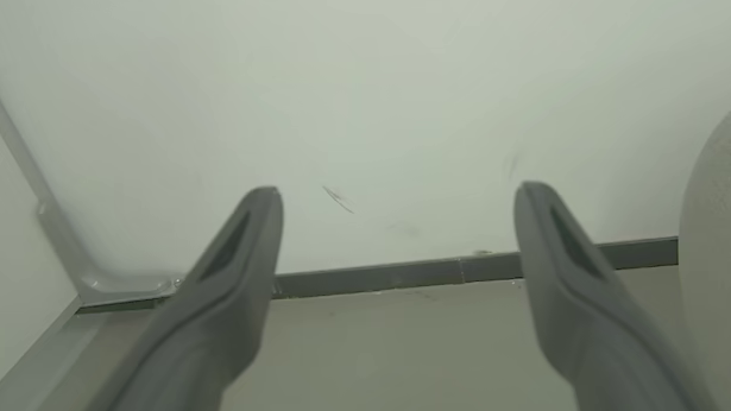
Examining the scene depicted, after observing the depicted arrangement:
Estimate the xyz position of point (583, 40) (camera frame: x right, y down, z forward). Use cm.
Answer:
(26.4, -19.8, 71.4)

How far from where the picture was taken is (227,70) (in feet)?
2.726

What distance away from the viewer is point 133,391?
0.238ft

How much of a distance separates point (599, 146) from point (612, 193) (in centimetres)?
7.4

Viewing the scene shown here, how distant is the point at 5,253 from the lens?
3.017ft

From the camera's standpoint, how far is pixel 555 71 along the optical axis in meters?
0.740

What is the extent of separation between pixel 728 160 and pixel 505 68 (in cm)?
33.5

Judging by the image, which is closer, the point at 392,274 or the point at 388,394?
the point at 388,394

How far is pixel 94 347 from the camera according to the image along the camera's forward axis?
103.4 cm

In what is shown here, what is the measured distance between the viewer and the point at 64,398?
0.919 m

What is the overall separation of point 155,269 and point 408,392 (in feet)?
1.756

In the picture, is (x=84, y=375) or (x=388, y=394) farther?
(x=84, y=375)

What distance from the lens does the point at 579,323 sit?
0.081 metres

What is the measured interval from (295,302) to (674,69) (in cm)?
66.4

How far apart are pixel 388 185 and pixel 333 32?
0.759 ft

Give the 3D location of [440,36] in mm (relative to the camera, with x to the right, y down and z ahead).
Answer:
(96, -212, 746)

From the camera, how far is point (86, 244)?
3.468 ft

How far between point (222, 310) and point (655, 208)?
83.6cm

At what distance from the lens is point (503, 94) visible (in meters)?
0.768

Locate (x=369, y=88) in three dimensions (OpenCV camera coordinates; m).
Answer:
(0.007, -0.158, 0.800)
